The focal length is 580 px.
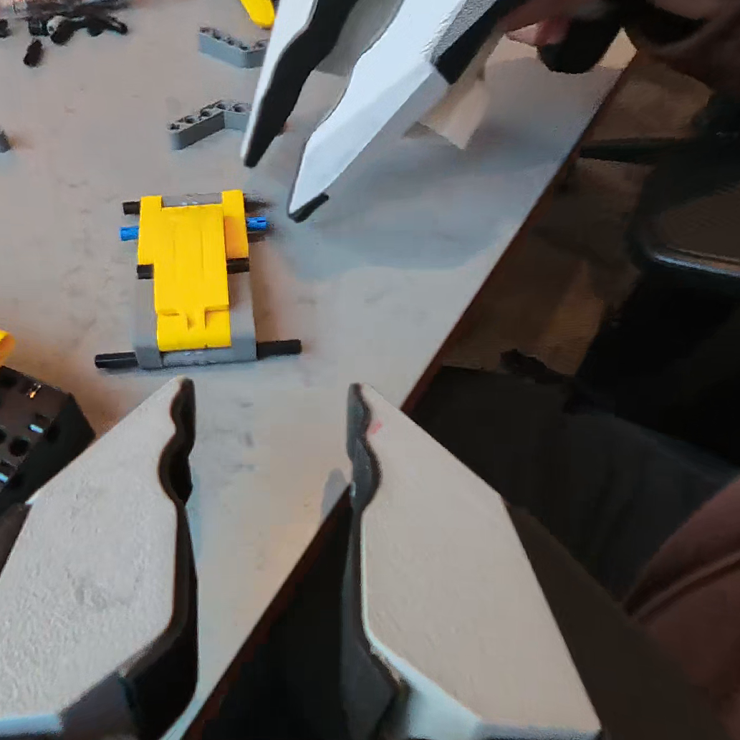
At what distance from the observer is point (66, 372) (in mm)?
185

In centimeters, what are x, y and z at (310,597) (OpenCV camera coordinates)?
(-1.8, 6.8, 16.4)

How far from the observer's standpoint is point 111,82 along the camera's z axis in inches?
10.81

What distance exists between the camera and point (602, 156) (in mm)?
1224

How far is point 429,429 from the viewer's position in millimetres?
286

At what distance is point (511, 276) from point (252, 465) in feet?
3.449

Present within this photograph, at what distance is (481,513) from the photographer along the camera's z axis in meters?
0.094

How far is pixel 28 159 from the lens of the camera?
24.0 centimetres

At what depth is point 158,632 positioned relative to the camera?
0.065 meters

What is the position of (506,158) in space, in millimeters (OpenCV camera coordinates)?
(53, -86, 271)

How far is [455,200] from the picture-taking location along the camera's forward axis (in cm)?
25.3

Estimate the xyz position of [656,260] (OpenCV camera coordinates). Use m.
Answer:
(0.111, -0.040, 0.262)

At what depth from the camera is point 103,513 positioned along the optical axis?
0.083 meters
